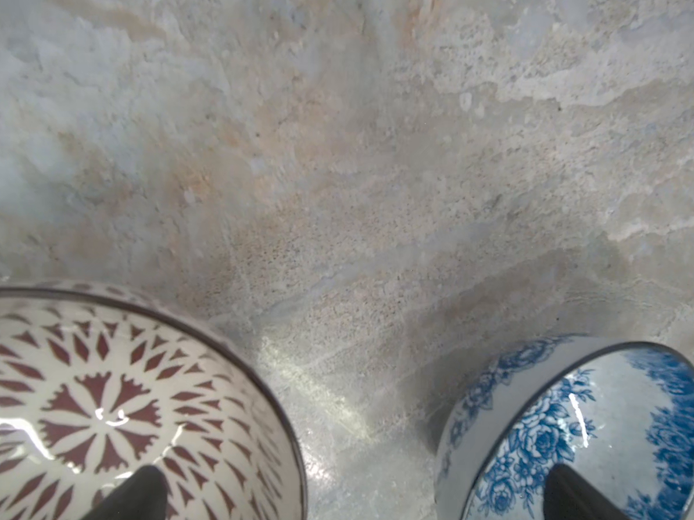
Suppose the left side of the image were blacked out. Would the part of the maroon-patterned bowl @ (47, 434) be hidden? -> yes
After a vertical flip (top swapped with bottom), which half of the image would the part of the maroon-patterned bowl @ (47, 434) be in, left or right? -> left
